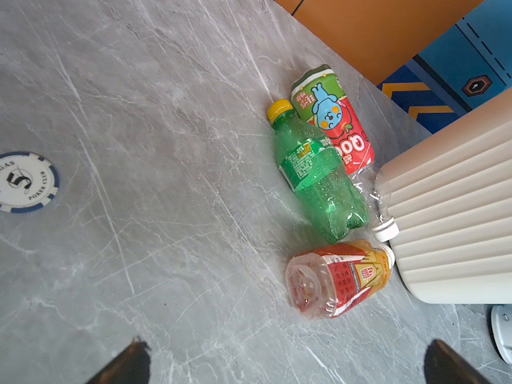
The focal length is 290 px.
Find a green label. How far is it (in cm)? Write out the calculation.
Position in the image: (308, 162)
Edges: (285, 177), (333, 146)
Span in pixels = √((333 - 285)² + (177 - 146)²) = 57 px
True span ≈ 6.0 cm
Depth = focal length × true span / span in pixels = 290 × 6.0 / 57 = 30.5 cm
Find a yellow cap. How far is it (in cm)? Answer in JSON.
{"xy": [282, 105], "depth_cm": 32.3}
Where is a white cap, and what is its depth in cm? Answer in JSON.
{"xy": [388, 229], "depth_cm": 34.6}
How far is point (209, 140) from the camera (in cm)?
28.8
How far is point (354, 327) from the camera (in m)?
0.322
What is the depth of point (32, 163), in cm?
19.8
